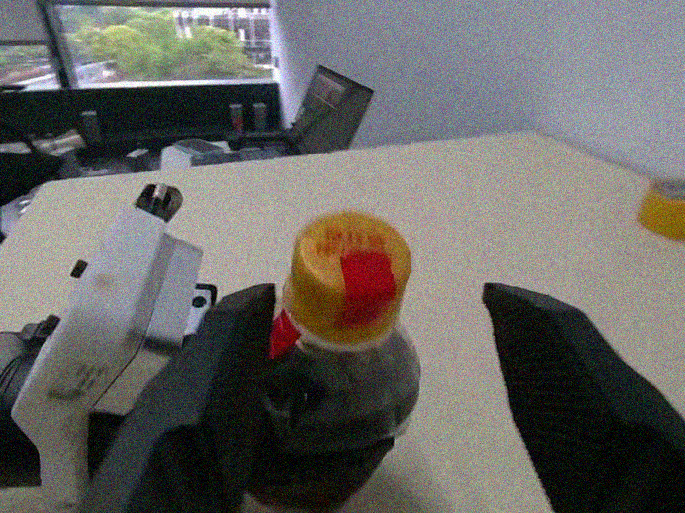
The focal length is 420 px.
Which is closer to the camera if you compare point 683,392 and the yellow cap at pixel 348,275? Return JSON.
{"result": "yellow cap at pixel 348,275"}
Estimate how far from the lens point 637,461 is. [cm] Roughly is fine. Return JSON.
{"result_cm": 6}
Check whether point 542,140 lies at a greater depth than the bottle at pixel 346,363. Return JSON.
{"result": true}
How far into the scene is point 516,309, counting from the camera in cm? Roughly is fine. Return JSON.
{"result_cm": 9}
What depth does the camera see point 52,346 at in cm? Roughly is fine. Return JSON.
{"result_cm": 10}
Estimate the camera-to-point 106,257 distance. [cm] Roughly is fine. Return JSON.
{"result_cm": 11}
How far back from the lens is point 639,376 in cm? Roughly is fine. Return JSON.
{"result_cm": 7}
